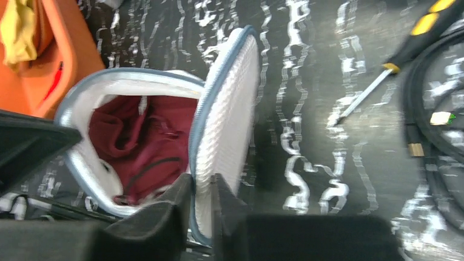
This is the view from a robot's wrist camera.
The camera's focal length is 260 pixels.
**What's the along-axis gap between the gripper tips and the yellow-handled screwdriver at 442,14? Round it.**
6 inches.

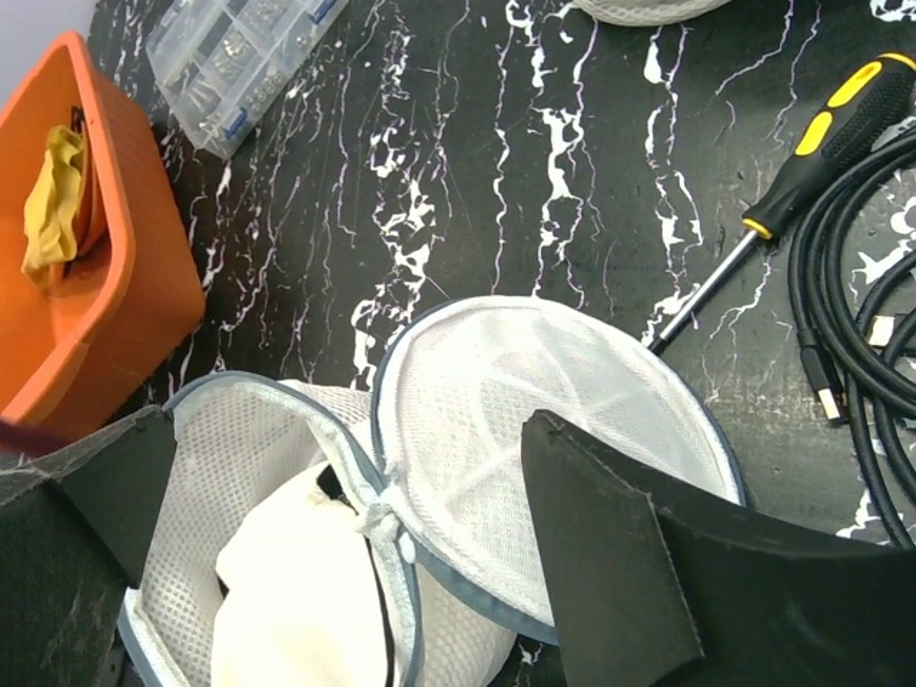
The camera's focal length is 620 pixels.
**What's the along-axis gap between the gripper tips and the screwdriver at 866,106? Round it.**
6 inches.

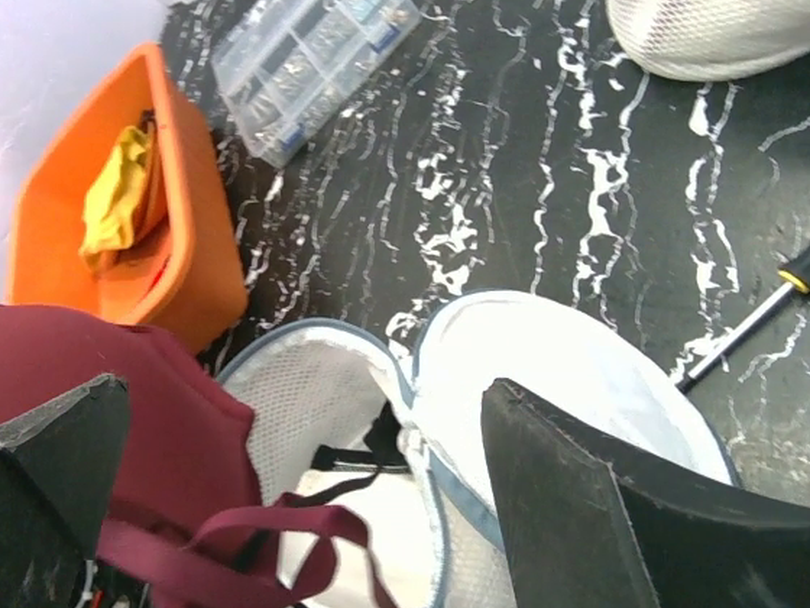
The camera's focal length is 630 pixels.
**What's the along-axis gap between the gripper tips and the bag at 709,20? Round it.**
9 inches.

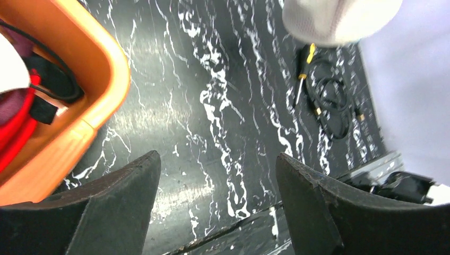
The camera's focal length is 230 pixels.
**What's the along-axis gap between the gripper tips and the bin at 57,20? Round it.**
5 inches.

